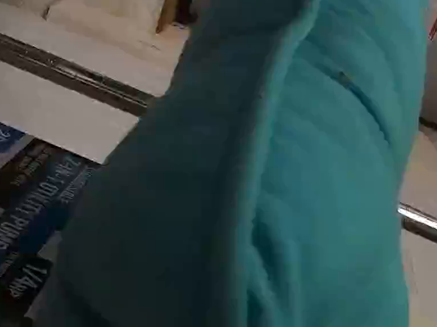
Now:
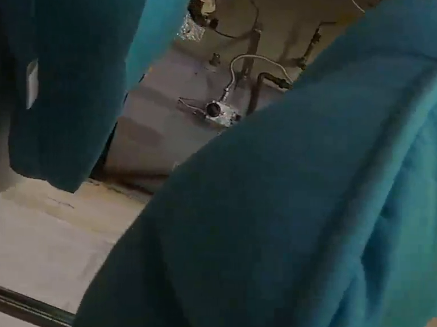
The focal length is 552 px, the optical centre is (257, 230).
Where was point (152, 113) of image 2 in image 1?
out of view
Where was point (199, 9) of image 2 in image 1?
out of view
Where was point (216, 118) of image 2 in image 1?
out of view
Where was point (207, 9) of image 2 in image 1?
out of view
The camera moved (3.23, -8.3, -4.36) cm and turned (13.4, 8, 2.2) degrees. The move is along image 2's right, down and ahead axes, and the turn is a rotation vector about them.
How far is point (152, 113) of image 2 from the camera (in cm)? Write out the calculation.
Match in image 1: out of view, so can't triangulate
Estimated depth: about 203.2 cm
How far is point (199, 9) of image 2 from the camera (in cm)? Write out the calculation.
Match in image 1: out of view, so can't triangulate
Estimated depth: about 212.2 cm
